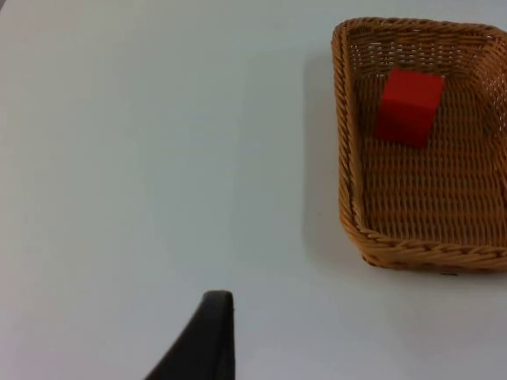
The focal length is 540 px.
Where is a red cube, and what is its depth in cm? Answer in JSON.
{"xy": [410, 101], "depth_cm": 48.6}
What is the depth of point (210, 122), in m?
0.560
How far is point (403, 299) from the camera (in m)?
0.434
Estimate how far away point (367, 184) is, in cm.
49.2
